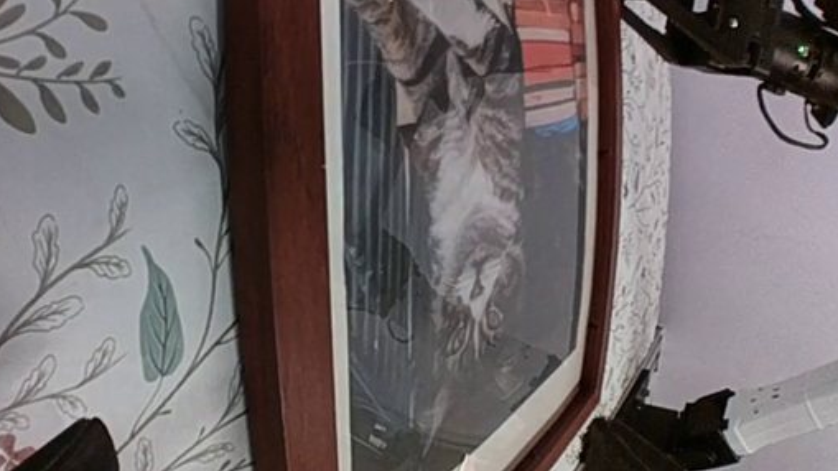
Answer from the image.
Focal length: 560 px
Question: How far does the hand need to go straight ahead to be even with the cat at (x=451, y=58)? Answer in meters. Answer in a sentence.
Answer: To be level with the cat at (x=451, y=58), the gripper must still advance 0.162 meters.

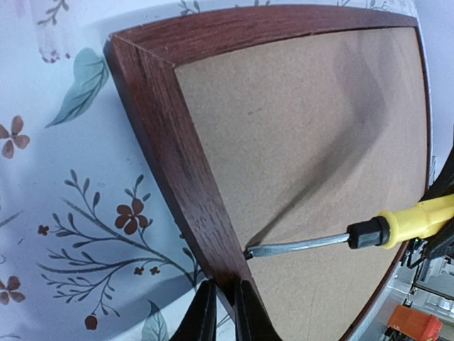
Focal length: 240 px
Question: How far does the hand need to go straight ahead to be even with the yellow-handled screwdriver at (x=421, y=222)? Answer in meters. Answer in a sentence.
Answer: To be level with the yellow-handled screwdriver at (x=421, y=222), the gripper must still advance 0.006 meters.

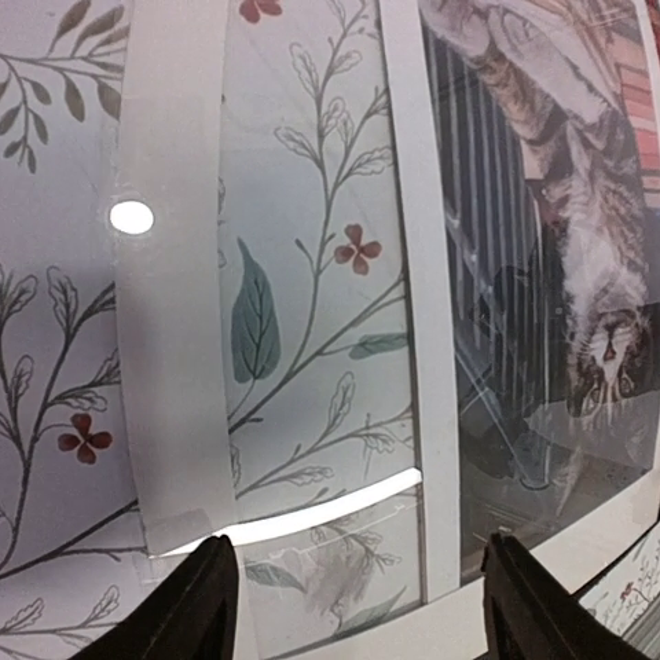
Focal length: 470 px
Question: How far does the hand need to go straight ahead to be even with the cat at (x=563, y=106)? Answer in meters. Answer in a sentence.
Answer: To be level with the cat at (x=563, y=106), the gripper must still advance 0.139 meters.

